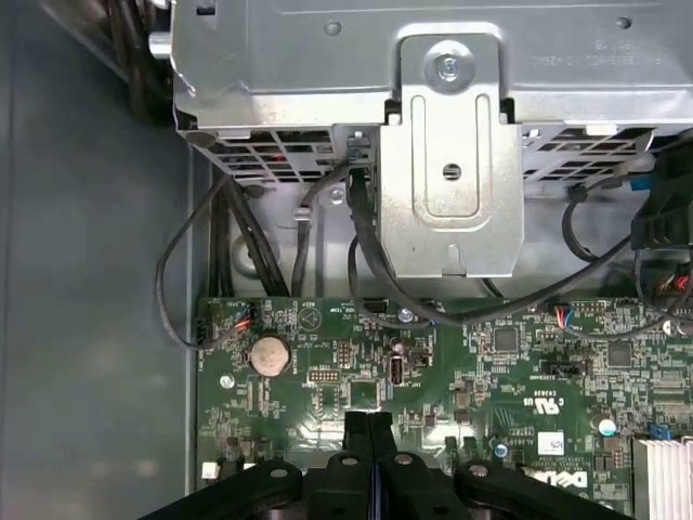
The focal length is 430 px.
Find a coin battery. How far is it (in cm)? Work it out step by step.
Location: (269, 351)
Opposite edges: (255, 370), (284, 341)
Apparent size = sqrt((284 - 255)^2 + (370 - 341)^2) = 41 px
Physical size: about 2.1 cm
Distance from the camera = focal length * physical size / apparent size = 430 * 2.1 / 41 = 22.0 cm
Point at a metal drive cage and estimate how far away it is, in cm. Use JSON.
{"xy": [449, 142], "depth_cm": 14.6}
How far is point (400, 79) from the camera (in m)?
0.149
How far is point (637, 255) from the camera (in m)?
0.213
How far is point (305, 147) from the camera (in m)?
0.177
